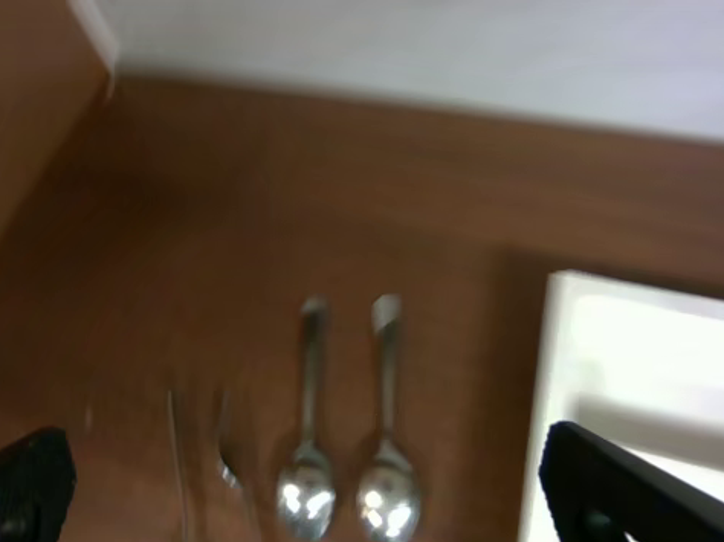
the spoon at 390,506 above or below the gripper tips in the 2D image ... below
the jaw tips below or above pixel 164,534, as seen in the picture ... above
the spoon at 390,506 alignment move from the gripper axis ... right by 2.1 inches, down by 8.8 inches
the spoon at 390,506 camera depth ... 13.6 inches
